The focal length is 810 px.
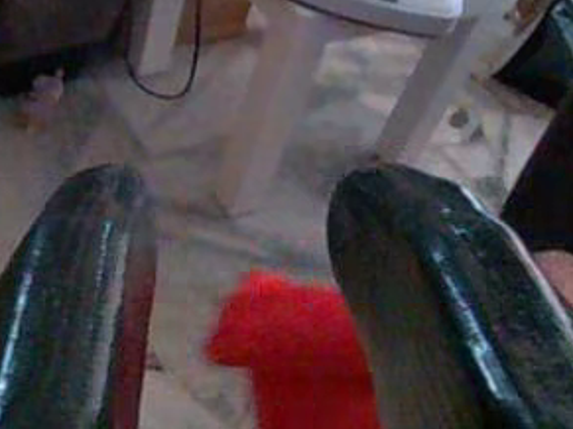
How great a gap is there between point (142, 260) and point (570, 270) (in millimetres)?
625

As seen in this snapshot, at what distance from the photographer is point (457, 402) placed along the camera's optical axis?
6.6 centimetres

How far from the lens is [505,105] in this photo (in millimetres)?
1339

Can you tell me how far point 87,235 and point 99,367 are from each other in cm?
1.7

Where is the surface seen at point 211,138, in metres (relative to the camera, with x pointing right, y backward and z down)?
(-0.104, -1.095, -0.105)

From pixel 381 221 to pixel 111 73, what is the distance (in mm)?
1080

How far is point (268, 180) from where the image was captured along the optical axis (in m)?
0.99

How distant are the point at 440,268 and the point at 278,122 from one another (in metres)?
0.83

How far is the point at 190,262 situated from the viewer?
95.6 cm

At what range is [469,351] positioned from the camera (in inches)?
2.59

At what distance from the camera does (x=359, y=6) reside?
76.6cm

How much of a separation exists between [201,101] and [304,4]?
393 mm

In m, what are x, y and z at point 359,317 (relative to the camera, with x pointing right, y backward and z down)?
(0.008, -0.098, 0.012)

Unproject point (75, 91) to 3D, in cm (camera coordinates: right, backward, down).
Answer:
(-29.1, -107.0, -16.9)

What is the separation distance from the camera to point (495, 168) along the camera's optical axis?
1235 millimetres

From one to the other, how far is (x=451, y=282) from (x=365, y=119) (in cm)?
116.6

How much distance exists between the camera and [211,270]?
0.96 metres

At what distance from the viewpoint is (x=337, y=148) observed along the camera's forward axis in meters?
1.16
